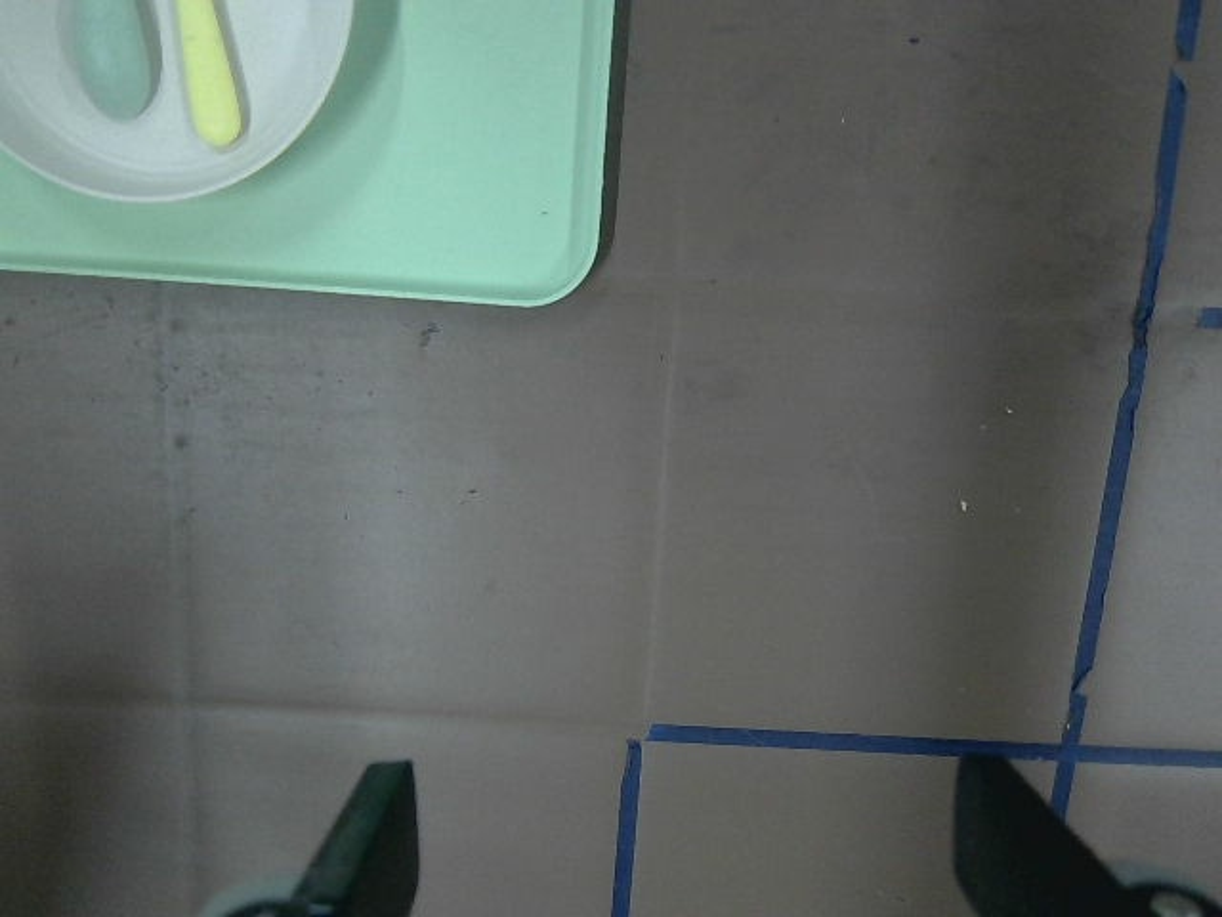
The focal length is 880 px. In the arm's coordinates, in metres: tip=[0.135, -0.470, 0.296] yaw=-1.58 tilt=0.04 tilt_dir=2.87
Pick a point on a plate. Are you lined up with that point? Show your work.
Plate: pixel (287, 42)
Spot straight below the gripper: (647, 495)
Gap right in the image ≈ -0.165 m
Gap up in the image ≈ 0.218 m
Image right, in the arm's axes = (cos(yaw), sin(yaw)) = (cos(-1.58), sin(-1.58)) = (-0.009, -1.000)
Image up, in the arm's axes = (-sin(yaw), cos(yaw)) = (1.000, -0.009)
Move = gap right × image right + gap up × image up = -0.165 × (-0.009, -1.000) + 0.218 × (1.000, -0.009) = (0.219, 0.163) m
New position = tip + move = (0.135, -0.470) + (0.219, 0.163) = (0.354, -0.307) m
Distance to move = √(0.219² + 0.163²) = 0.273 m
Lined up (within 0.02 m)? 0.273 ≥ 0.02, so no
